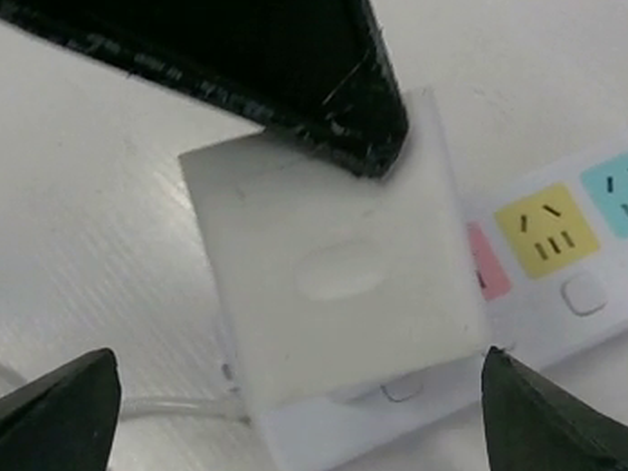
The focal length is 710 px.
Pixel (484, 149) is at a depth of 348 mm.
The range from the camera to pixel (214, 450) is 305 mm.
Pixel (234, 252) appears at a camera distance of 143 mm.
Pixel (362, 276) and pixel (484, 149) are 224 mm apart.
The distance from the camera to pixel (558, 75) is 360 mm.
From the camera's viewpoint, the closer of pixel (156, 328) and pixel (362, 276) is pixel (362, 276).
